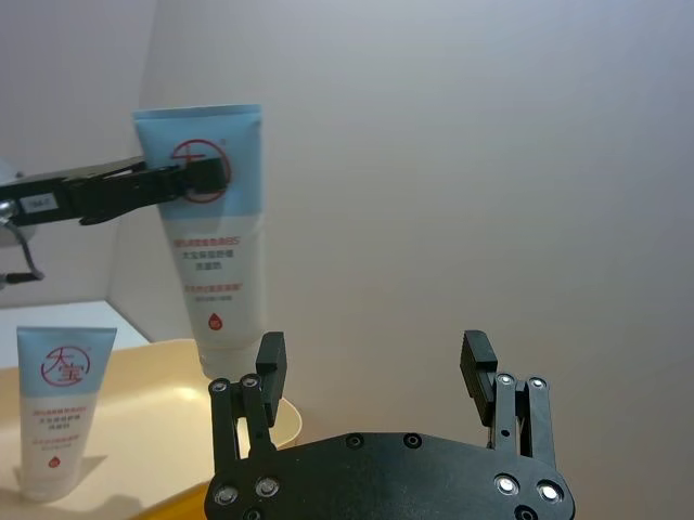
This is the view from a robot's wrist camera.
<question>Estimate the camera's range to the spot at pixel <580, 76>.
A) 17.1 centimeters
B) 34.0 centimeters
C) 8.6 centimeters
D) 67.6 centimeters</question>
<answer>B</answer>
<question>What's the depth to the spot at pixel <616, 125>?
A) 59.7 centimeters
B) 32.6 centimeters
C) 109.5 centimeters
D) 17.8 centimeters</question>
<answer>B</answer>
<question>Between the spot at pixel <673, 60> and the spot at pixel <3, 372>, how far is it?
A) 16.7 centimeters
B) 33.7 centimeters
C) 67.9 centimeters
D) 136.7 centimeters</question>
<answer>C</answer>
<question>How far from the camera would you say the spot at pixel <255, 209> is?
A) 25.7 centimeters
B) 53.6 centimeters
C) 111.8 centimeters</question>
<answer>A</answer>
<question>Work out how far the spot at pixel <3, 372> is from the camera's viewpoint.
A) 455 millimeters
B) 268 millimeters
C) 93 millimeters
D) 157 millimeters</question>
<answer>A</answer>
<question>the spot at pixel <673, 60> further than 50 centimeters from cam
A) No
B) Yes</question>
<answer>A</answer>
